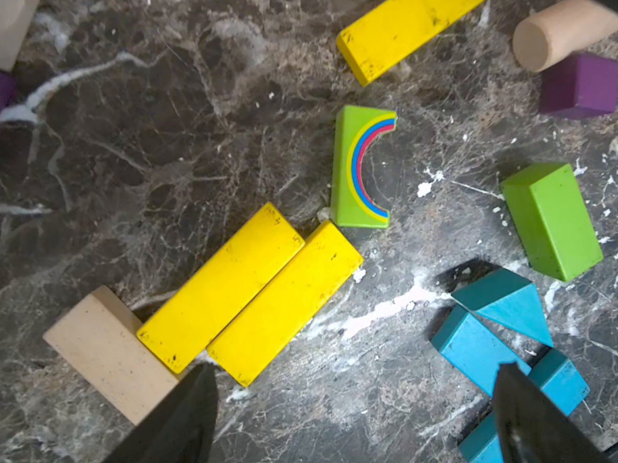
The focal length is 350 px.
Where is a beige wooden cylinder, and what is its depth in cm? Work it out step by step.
Pixel: (575, 22)
Endpoints: (553, 5), (576, 50)
Apparent size = √((576 − 553)² + (50 − 5)²) = 51 px
Physical size ≈ 2.8 cm
Depth = focal length × physical size / apparent size = 350 × 2.8 / 51 = 19.2 cm
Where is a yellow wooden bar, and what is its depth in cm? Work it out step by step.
Pixel: (325, 262)
Endpoints: (267, 285), (307, 322)
Apparent size = √((307 − 267)² + (322 − 285)²) = 54 px
Physical size ≈ 2.9 cm
Depth = focal length × physical size / apparent size = 350 × 2.9 / 54 = 18.8 cm
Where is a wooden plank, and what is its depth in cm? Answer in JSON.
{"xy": [94, 336], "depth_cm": 17.0}
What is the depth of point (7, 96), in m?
0.170
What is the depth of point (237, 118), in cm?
19.4
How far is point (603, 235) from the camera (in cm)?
24.4
